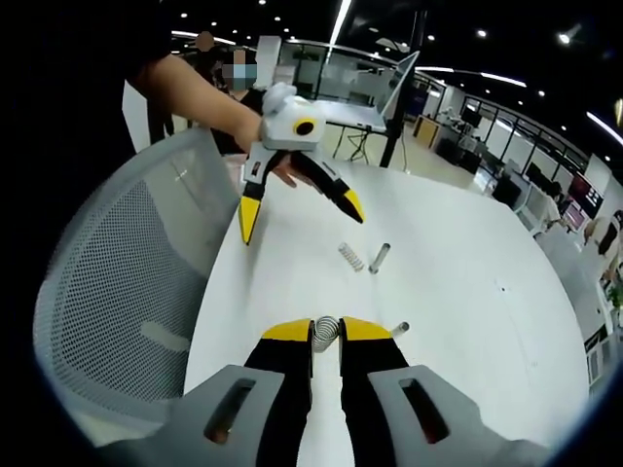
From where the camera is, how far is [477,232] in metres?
0.480

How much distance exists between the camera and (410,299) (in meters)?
0.285

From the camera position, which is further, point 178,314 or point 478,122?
point 478,122

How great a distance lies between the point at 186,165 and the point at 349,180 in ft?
1.310

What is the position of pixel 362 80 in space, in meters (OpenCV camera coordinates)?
(1.104, -3.864, 4.227)

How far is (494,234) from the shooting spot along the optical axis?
1.634 feet

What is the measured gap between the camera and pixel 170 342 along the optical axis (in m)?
0.173

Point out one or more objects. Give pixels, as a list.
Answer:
- grey mesh chair (117,282)

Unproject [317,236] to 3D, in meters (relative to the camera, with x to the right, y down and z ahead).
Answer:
(-0.003, 0.012, 0.354)

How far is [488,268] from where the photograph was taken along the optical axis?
372mm

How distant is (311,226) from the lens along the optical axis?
0.372 metres

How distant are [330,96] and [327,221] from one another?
5.441m

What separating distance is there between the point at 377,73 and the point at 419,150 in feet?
8.107

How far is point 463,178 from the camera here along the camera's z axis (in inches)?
129.98

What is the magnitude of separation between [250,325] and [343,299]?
0.417 feet

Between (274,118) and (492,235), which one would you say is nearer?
(274,118)

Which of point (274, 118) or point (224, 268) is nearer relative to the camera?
point (274, 118)

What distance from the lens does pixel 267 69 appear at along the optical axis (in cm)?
415.8
